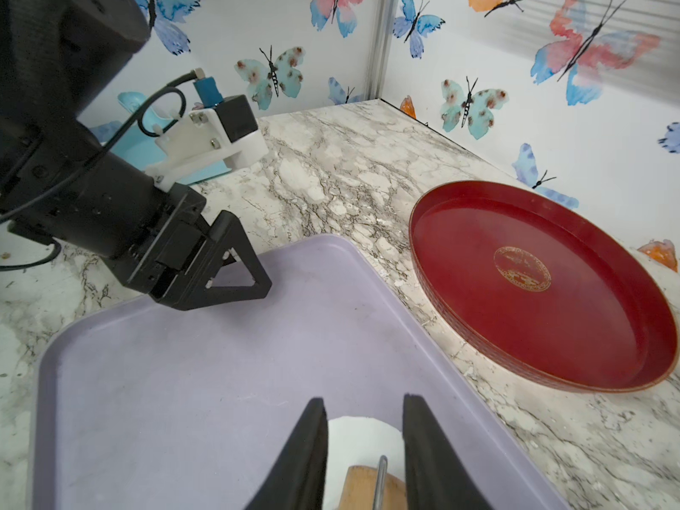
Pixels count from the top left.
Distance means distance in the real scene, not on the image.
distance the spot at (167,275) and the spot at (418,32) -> 68.6 cm
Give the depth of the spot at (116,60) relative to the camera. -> 11.9 cm
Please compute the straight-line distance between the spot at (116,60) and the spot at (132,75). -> 47.0 cm
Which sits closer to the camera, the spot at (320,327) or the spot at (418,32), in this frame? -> the spot at (320,327)
